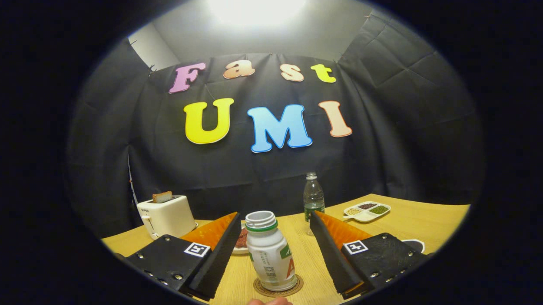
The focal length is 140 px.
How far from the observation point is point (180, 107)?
70.4 centimetres

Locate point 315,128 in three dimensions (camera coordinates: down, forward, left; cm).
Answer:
(-16.5, 79.3, -25.6)

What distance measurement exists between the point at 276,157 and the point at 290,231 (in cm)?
43.5

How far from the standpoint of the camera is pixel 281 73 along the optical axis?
871 mm

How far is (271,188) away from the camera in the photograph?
681 mm

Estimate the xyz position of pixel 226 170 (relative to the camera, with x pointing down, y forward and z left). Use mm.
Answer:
(99, 671, 222)

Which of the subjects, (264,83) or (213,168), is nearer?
(213,168)

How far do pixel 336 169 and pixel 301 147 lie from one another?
252 millimetres

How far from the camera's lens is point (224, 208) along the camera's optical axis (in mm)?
627

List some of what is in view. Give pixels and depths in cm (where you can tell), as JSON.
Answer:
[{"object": "divided dish", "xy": [367, 211], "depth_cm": 37.3}, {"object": "wooden table", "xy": [429, 221]}, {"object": "clear water bottle", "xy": [313, 200]}, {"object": "white bottle", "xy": [269, 252]}, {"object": "round coaster", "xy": [278, 293]}, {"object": "toaster", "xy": [166, 217], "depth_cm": 27.4}]

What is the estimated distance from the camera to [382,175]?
2.257 ft

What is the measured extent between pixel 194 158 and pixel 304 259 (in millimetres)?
684

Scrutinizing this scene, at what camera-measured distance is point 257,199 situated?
25.99 inches

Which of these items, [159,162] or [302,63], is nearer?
[159,162]

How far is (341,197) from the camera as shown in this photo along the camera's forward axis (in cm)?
71.4

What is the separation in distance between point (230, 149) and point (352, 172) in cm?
71.3

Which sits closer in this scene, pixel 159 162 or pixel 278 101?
pixel 159 162

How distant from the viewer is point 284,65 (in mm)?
898
